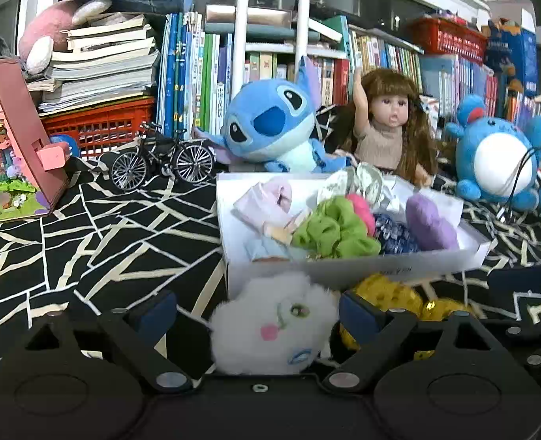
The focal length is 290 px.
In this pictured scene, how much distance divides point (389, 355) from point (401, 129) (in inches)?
19.33

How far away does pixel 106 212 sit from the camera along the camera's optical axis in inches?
13.72

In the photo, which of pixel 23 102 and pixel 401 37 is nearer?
pixel 23 102

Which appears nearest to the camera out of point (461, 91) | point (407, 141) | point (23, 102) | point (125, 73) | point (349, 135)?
point (23, 102)

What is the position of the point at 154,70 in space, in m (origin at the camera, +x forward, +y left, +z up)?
(0.415, 0.189, 0.248)

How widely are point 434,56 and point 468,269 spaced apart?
23.17 inches

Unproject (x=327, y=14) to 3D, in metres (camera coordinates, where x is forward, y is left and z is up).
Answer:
(0.503, -0.123, 0.433)

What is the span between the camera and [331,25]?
1.668 feet

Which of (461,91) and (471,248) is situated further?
(461,91)

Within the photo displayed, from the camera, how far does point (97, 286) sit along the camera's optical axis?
0.219 metres

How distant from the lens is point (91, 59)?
1.185ft

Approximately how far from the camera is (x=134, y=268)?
0.815ft

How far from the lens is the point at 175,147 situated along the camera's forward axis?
445 millimetres

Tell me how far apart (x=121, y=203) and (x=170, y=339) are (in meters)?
0.259

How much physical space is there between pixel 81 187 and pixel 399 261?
47.0cm

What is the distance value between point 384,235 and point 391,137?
0.269 metres

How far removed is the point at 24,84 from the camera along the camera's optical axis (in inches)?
11.91

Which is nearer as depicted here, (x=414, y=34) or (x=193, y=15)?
(x=193, y=15)

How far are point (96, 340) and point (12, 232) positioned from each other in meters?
0.347

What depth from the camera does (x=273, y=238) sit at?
0.954 feet

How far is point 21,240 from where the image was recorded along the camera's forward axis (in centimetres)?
26.5

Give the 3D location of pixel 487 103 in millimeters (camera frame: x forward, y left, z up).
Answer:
(605, -602, 322)

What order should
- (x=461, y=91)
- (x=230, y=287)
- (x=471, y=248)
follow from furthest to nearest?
1. (x=461, y=91)
2. (x=471, y=248)
3. (x=230, y=287)
